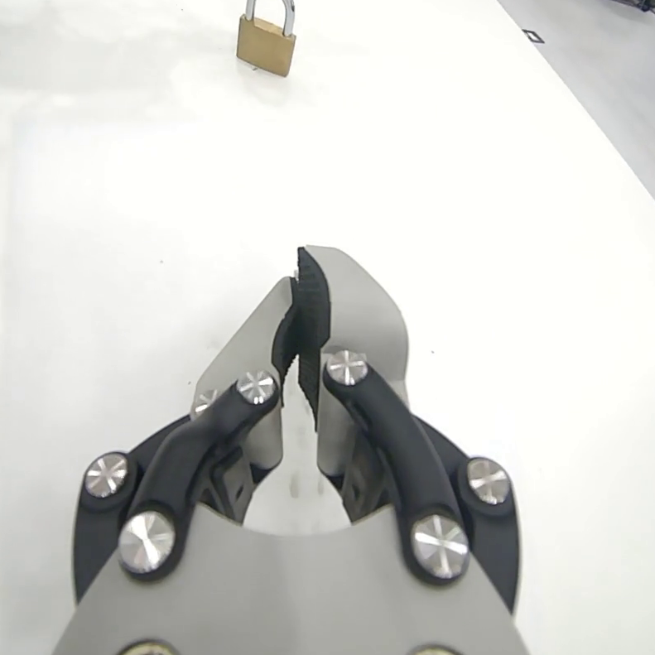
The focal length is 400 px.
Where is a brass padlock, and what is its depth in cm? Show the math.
Position in the image: (267, 46)
Opposite edges: (239, 19), (292, 31)
Size in the image = √((292 - 239)² + (31 - 19)²) = 54 px
Actual size ≈ 4.3 cm
Depth = focal length × actual size / size in the image = 400 × 4.3 / 54 = 31.9 cm
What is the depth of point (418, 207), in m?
0.28
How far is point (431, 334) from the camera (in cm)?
23.1
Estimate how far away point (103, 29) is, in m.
0.32
